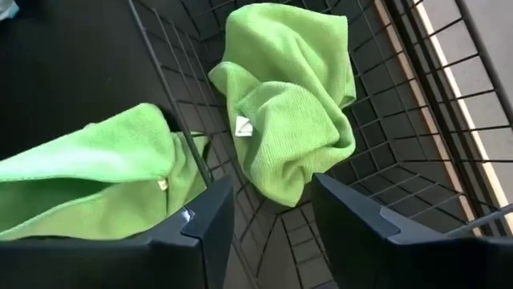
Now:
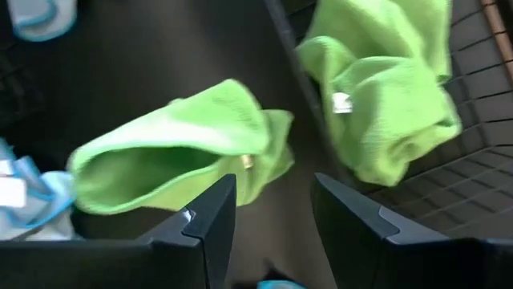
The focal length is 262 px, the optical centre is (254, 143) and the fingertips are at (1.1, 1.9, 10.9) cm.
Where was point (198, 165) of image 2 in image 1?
[85, 193]
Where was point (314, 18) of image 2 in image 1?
[225, 43]
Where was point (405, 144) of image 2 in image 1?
[296, 166]
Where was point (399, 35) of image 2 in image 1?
[297, 61]
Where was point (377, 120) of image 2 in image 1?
[262, 145]
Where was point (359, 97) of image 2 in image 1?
[259, 121]
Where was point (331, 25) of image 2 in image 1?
[238, 51]
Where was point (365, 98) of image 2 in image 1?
[259, 122]
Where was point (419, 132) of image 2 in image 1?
[306, 154]
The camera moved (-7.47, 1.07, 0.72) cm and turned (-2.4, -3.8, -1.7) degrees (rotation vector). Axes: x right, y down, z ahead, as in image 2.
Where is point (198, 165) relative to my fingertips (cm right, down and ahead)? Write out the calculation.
Match in image 1: (85, 193)
Lens distortion: small
Without the rotation = (85, 193) rotated by (2.4, 3.8, 1.7) degrees = (108, 175)
Disparity in x = 108 - 198 = -90 px
Pixels from centre = 108 - 254 = -146 px
Depth = (focal length × move right - pixels from centre × move ahead) / disparity = (262 × (-7.47) - (-146) × 0.72) / (-90) = (-1957.14 - (-105.12)) / (-90) = -1852.02 / (-90) = 20.6 cm
Right of the camera = (x - centre x) × depth / focal length = (198 - 254) × 20.6 / 262 = -4.4 cm
Down from the camera = (y - centre y) × depth / focal length = (165 - 143) × 20.6 / 262 = 1.7 cm
Offset = (right, down, depth) - fingertips = (-4.4, 1.7, 20.6) - (1.1, 1.9, 10.9) = (-5.5, -0.2, 9.7) cm
Between the fingers? no
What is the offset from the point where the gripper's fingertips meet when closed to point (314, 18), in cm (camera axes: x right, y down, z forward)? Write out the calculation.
Match in image 1: (225, 43)
Lens distortion: small
Without the rotation = (225, 43) rotated by (2.4, 3.8, 1.7) degrees = (245, 30)
Disparity in x = 245 - 314 = -69 px
Pixels from centre = 245 - 254 = -9 px
Depth = (focal length × move right - pixels from centre × move ahead) / disparity = (262 × (-7.47) - (-9) × 0.72) / (-69) = (-1957.14 - (-6.48)) / (-69) = -1950.66 / (-69) = 28.3 cm
Right of the camera ≈ 6.5 cm
Down from the camera ≈ -13.7 cm
Offset = (right, down, depth) - fingertips = (6.5, -13.7, 28.3) - (1.1, 1.9, 10.9) = (5.4, -15.6, 17.4) cm
Between the fingers? no
